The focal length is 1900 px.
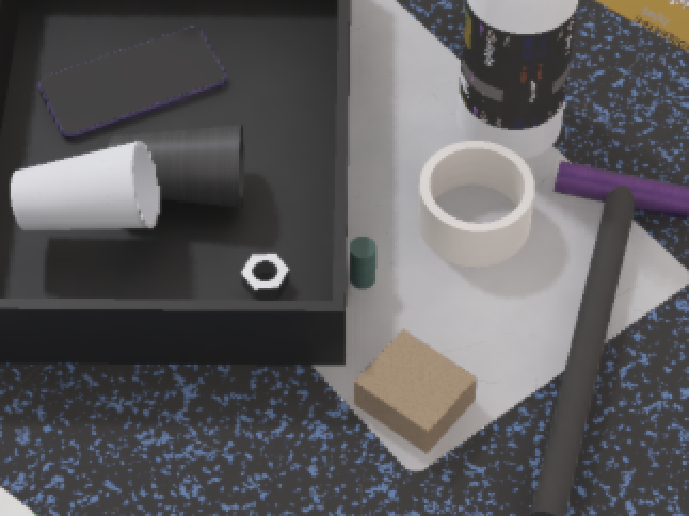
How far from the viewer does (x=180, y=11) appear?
5.491 ft

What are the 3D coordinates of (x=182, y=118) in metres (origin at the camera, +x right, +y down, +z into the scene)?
(-0.137, -0.118, 1.602)

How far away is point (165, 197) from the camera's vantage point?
152.0 centimetres

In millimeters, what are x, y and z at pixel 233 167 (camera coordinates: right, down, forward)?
(-87, -71, 1497)

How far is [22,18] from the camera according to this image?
167.0 cm

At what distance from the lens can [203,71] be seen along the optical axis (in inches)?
63.85

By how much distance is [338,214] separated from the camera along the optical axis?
1452 mm

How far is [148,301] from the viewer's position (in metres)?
1.406

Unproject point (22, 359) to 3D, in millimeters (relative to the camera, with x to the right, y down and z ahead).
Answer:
(-246, 77, 1459)

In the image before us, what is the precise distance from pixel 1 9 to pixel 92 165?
21.3cm

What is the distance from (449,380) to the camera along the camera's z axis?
55.63 inches

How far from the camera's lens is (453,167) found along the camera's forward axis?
1.538 meters

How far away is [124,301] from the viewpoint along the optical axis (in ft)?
4.613
